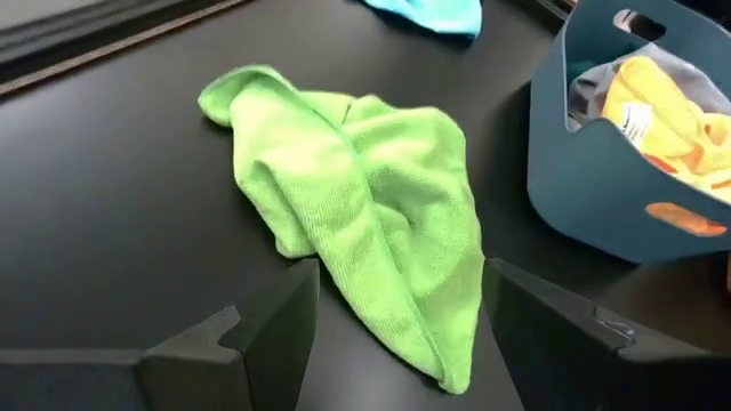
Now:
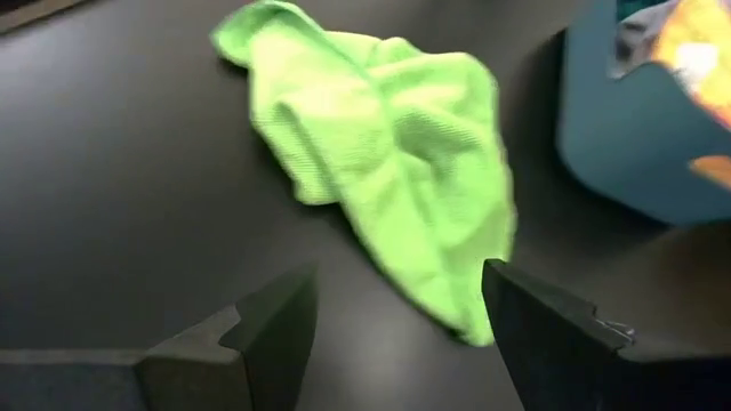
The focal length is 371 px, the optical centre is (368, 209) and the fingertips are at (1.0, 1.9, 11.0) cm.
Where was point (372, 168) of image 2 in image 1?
[346, 221]
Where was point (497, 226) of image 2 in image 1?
[469, 273]
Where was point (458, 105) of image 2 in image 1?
[428, 158]
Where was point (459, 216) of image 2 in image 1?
[432, 264]
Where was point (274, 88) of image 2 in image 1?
[253, 146]
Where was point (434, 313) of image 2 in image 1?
[412, 361]
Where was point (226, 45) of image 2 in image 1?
[210, 107]
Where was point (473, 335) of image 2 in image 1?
[450, 382]
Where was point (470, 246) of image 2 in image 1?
[443, 293]
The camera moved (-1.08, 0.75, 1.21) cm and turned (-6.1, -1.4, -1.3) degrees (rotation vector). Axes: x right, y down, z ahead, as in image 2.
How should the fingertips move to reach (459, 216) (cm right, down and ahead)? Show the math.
Match in image 1: (432, 264)
Lens distortion: small
Corrected for the turn = (432, 264) rotated by (6.1, 1.4, 1.3) degrees = (440, 226)
Parallax in x = 440 - 459 = -19 px
Pixels from centre = 440 - 368 = 72 px
Depth = (focal length × move right - pixels from centre × move ahead) / parallax = (371 × (-1.08) - 72 × 1.21) / (-19) = (-400.68 - 87.12) / (-19) = -487.8 / (-19) = 25.7 cm
Right of the camera = (x - centre x) × depth / focal length = (459 - 368) × 25.7 / 371 = 6.3 cm
Down from the camera = (y - centre y) × depth / focal length = (216 - 209) × 25.7 / 371 = 0.5 cm
From the fingertips = (right, down, depth) - fingertips = (6.3, 0.5, 25.7) - (1.0, 1.9, 11.0) = (5.3, -1.4, 14.7) cm
Between the fingers? no
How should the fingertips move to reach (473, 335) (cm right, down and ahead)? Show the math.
Match in image 1: (450, 382)
Lens distortion: small
Corrected for the turn = (450, 382) rotated by (6.1, 1.4, 1.3) degrees = (452, 339)
Parallax in x = 452 - 473 = -21 px
Pixels from centre = 452 - 368 = 84 px
Depth = (focal length × move right - pixels from centre × move ahead) / parallax = (371 × (-1.08) - 84 × 1.21) / (-21) = (-400.68 - 101.64) / (-21) = -502.32 / (-21) = 23.9 cm
Right of the camera = (x - centre x) × depth / focal length = (473 - 368) × 23.9 / 371 = 6.8 cm
Down from the camera = (y - centre y) × depth / focal length = (335 - 209) × 23.9 / 371 = 8.1 cm
From the fingertips = (right, down, depth) - fingertips = (6.8, 8.1, 23.9) - (1.0, 1.9, 11.0) = (5.8, 6.2, 12.9) cm
Between the fingers? no
